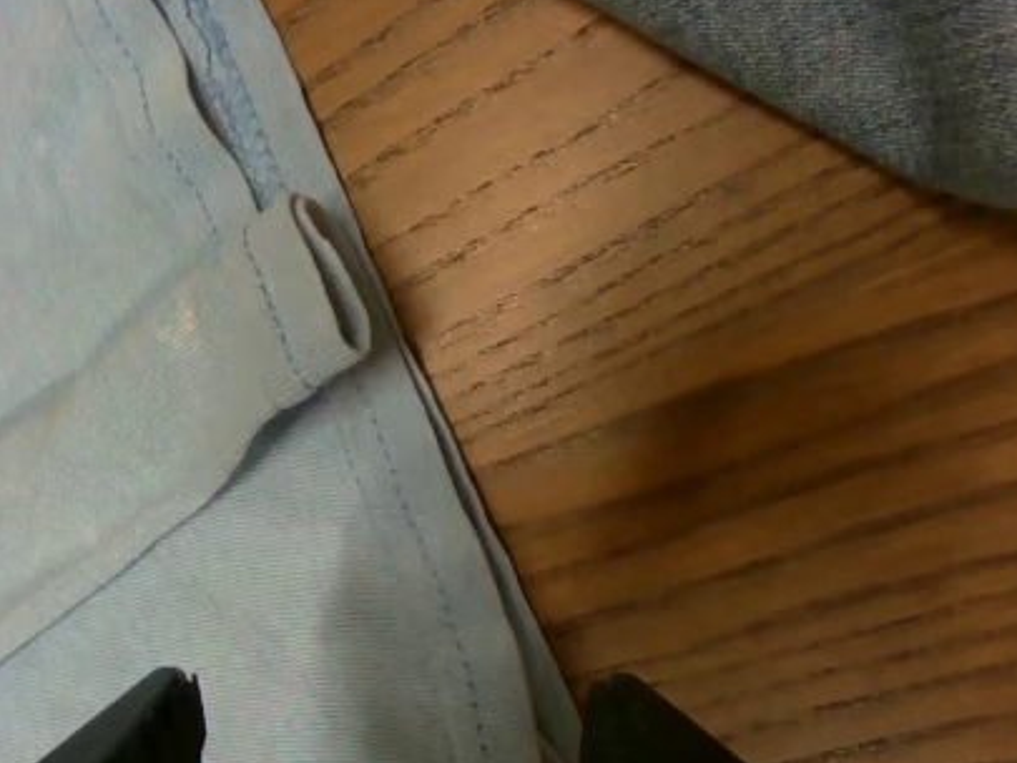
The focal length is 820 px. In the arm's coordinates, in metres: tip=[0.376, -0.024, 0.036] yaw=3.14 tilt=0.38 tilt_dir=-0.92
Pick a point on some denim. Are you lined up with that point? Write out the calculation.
Denim: at (1003, 79)
Spot straight below the gripper: (448, 597)
Offset right in the image: about 0.067 m
Offset up in the image: about 0.074 m
Image right, in the arm's axes = (cos(yaw), sin(yaw)) = (cos(3.14), sin(3.14)) = (-1.000, 0.002)
Image up, in the arm's axes = (-sin(yaw), cos(yaw)) = (-0.002, -1.000)
Move = offset right * image right + offset up * image up = 0.067 * (-1.000, 0.002) + 0.074 * (-0.002, -1.000) = (-0.067, -0.074) m
Target = tip + move = (0.376, -0.024) + (-0.067, -0.074) = (0.309, -0.098) m
Length of the move = sqrt((-0.067)^2 + (-0.074)^2) = 0.100 m
Lined up (within 0.02 m)? 0.100 >= 0.02, so no
